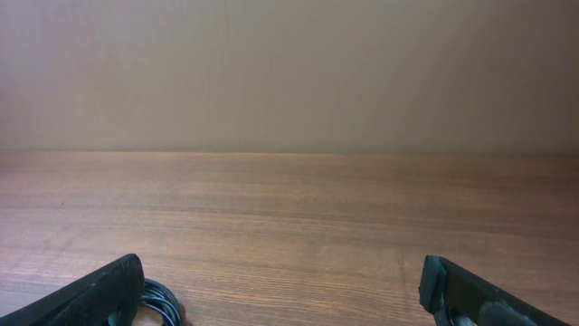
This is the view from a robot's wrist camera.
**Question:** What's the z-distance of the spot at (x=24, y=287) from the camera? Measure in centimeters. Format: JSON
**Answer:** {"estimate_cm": 33.7}

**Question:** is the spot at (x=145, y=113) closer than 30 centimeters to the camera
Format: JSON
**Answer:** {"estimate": false}

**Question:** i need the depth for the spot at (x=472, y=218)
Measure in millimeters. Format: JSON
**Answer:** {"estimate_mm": 405}

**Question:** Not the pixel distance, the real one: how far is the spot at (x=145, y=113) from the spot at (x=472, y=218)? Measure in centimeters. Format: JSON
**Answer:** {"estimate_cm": 66.5}

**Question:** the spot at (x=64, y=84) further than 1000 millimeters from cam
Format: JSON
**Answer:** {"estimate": false}

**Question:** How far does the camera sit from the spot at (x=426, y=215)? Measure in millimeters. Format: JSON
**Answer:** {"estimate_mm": 417}

